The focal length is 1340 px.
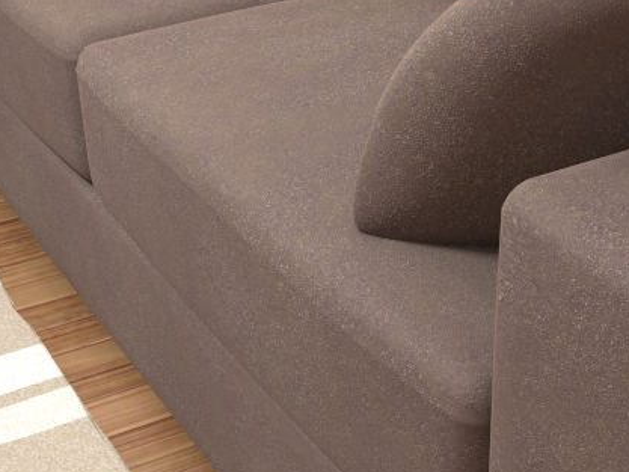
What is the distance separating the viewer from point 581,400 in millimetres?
974

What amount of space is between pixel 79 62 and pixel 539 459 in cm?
109

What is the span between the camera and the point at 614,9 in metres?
0.99

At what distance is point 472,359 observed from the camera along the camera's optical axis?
1177 mm

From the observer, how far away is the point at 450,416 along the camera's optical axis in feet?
3.82

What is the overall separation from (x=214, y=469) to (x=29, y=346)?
0.54m

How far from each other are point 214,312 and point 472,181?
48 cm

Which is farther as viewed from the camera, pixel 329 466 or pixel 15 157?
pixel 15 157

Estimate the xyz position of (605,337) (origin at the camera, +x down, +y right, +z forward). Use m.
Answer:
(0.07, 0.20, 0.93)

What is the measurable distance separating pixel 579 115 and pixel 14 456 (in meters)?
1.15

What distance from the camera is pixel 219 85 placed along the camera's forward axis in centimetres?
173

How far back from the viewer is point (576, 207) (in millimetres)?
970

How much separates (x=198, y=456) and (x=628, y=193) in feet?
3.63

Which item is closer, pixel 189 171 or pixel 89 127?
pixel 189 171

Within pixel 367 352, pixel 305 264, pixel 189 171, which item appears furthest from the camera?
pixel 189 171

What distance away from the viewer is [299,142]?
5.11 feet

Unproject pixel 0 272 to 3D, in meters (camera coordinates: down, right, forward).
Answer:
(0.07, -0.58, 2.46)

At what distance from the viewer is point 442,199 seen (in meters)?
1.29

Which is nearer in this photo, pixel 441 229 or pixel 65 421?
pixel 441 229

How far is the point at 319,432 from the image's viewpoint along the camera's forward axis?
1.42 m

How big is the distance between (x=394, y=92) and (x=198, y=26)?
2.45 ft

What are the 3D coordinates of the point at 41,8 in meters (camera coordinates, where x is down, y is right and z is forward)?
(-0.35, -0.42, 2.06)

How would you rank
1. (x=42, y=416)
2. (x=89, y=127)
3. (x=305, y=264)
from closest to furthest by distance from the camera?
1. (x=305, y=264)
2. (x=89, y=127)
3. (x=42, y=416)
